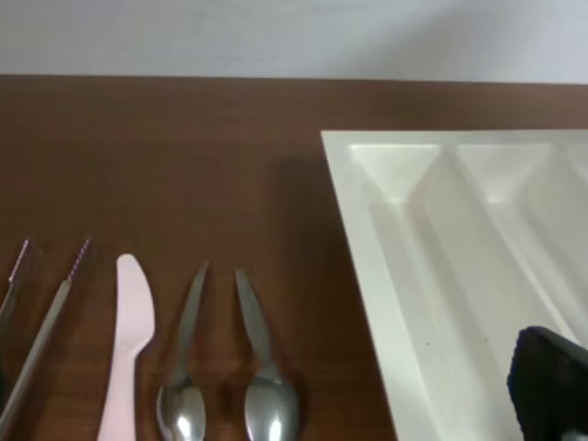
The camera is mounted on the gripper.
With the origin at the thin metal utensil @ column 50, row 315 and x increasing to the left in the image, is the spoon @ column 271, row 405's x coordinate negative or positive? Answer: negative
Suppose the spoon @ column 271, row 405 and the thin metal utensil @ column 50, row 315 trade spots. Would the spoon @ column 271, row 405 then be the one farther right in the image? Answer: no
